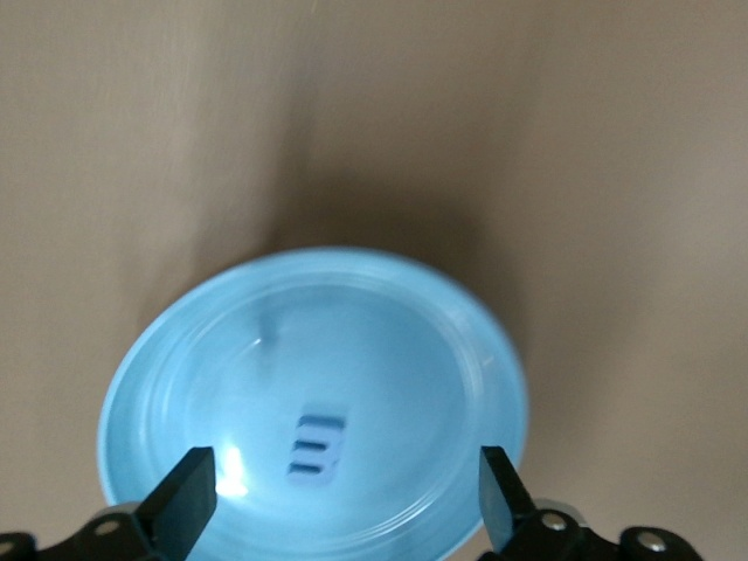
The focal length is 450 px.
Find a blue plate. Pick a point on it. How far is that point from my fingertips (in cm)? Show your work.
Where the fingertips would meet: at (349, 456), depth ≈ 16.4 cm
Blue plate: at (386, 340), depth ≈ 21.8 cm
Ahead = object depth − fingertip depth = 21.8 − 16.4 = 5.4 cm
Right of the fingertips ≈ 1.4 cm
Down from the fingertips ≈ -3.6 cm
Distance = √(ahead² + right² + down²) = √(5.4² + 1.4² + (-3.6)²) = 6.6 cm
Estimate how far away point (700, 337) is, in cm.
25.9
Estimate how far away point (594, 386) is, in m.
0.26
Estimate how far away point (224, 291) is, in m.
0.19
